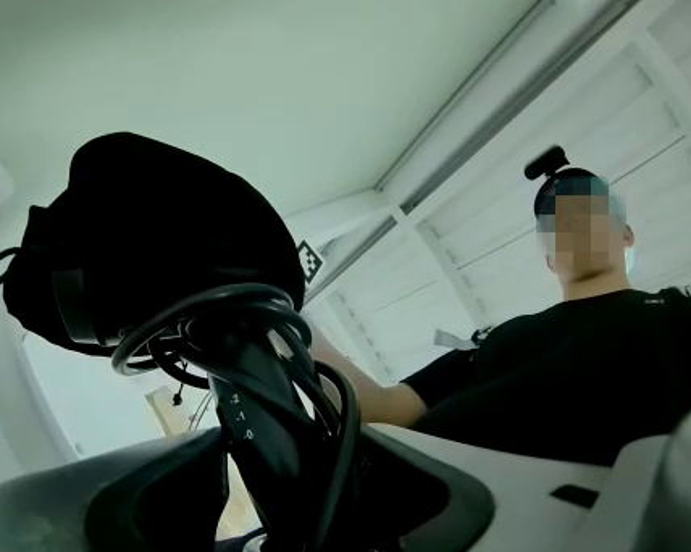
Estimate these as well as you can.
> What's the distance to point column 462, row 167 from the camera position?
Close to 1.54 meters.
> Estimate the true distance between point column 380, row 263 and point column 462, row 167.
Around 1.31 meters, point to point.
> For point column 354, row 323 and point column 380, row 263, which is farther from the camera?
I think point column 354, row 323.
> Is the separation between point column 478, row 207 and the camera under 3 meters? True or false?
True
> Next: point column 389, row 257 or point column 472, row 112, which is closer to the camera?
Point column 472, row 112 is the nearer one.
